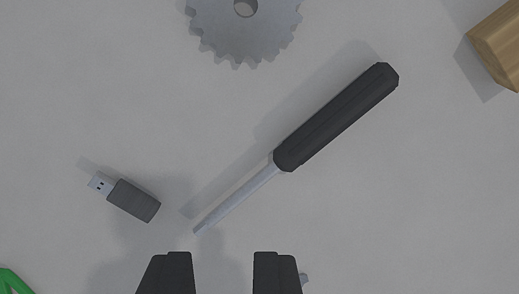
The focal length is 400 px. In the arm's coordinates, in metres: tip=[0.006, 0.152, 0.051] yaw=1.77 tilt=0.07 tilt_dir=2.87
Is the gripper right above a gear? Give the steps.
Gear: pixel (245, 29)
Spot straight below the gripper: (237, 122)
Offset right in the image ~ 0.006 m
Offset up in the image ~ 0.048 m
Image right, in the arm's axes = (cos(yaw), sin(yaw)) = (cos(1.77), sin(1.77)) = (-0.198, 0.980)
Image up, in the arm's axes = (-sin(yaw), cos(yaw)) = (-0.980, -0.198)
Move = offset right * image right + offset up * image up = 0.006 * (-0.198, 0.980) + 0.048 * (-0.980, -0.198) = (-0.048, -0.004) m
Target = tip + move = (0.006, 0.152) + (-0.048, -0.004) = (-0.042, 0.148) m
Distance to move = sqrt((-0.048)**2 + (-0.004)**2) = 0.048 m
Lined up (within 0.02 m)? 0.048 >= 0.02, so no
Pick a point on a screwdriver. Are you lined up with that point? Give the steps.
Screwdriver: pixel (314, 134)
Spot straight below the gripper: (237, 122)
Offset right in the image ~ 0.038 m
Offset up in the image ~ 0.000 m
Image right, in the arm's axes = (cos(yaw), sin(yaw)) = (cos(1.77), sin(1.77)) = (-0.198, 0.980)
Image up, in the arm's axes = (-sin(yaw), cos(yaw)) = (-0.980, -0.198)
Move = offset right * image right + offset up * image up = 0.038 * (-0.198, 0.980) + 0.000 * (-0.980, -0.198) = (-0.008, 0.037) m
Target = tip + move = (0.006, 0.152) + (-0.008, 0.037) = (-0.002, 0.189) m
Distance to move = sqrt((-0.008)**2 + 0.037**2) = 0.038 m
Lined up (within 0.02 m)? 0.038 >= 0.02, so no
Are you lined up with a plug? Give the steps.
Plug: pixel (125, 196)
Spot straight below the gripper: (237, 122)
Offset right in the image ~ -0.059 m
Offset up in the image ~ -0.037 m
Image right, in the arm's axes = (cos(yaw), sin(yaw)) = (cos(1.77), sin(1.77)) = (-0.198, 0.980)
Image up, in the arm's axes = (-sin(yaw), cos(yaw)) = (-0.980, -0.198)
Move = offset right * image right + offset up * image up = -0.059 * (-0.198, 0.980) + (-0.037) * (-0.980, -0.198) = (0.048, -0.050) m
Target = tip + move = (0.006, 0.152) + (0.048, -0.050) = (0.054, 0.102) m
Distance to move = sqrt(0.048**2 + (-0.050)**2) = 0.069 m
Lined up (within 0.02 m)? 0.069 >= 0.02, so no
